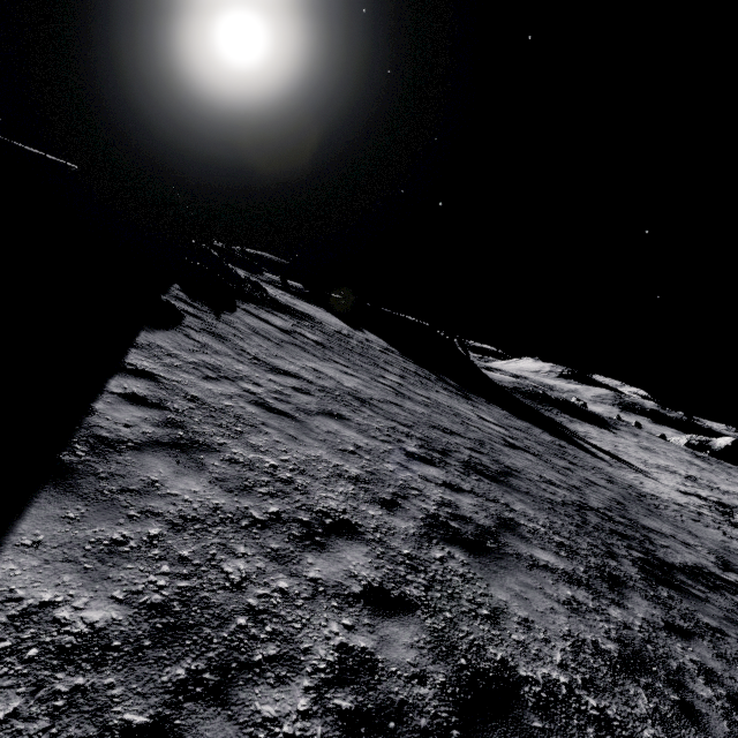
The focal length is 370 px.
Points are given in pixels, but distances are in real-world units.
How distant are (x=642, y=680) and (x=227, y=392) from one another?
7.23 metres

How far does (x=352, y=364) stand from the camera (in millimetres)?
15500

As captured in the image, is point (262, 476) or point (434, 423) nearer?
point (262, 476)

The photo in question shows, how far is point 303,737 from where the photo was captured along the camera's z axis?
2.34 metres

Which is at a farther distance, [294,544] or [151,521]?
[294,544]

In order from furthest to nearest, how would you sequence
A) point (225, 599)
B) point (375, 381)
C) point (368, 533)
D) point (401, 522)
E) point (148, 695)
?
1. point (375, 381)
2. point (401, 522)
3. point (368, 533)
4. point (225, 599)
5. point (148, 695)

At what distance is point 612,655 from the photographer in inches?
183

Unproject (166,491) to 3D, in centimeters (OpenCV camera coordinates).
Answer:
(-209, 127, 381)

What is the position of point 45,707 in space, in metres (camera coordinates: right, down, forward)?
(-1.70, 1.78, 1.94)

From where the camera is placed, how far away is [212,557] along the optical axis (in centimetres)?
330

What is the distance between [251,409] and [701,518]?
23.3 metres

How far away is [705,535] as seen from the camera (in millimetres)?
15078

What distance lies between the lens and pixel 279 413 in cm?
709

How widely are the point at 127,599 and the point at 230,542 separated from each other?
3.28 ft

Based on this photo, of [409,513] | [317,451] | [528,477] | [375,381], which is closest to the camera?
[409,513]

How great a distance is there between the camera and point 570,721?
3.40 metres

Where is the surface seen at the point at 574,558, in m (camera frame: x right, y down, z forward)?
(3.90, 3.60, 7.00)

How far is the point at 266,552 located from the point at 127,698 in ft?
5.16

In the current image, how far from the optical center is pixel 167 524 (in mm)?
3424

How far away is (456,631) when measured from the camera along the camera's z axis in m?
3.81

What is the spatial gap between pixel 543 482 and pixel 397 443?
5.84 m

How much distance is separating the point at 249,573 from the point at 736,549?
2044 cm

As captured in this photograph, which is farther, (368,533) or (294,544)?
(368,533)
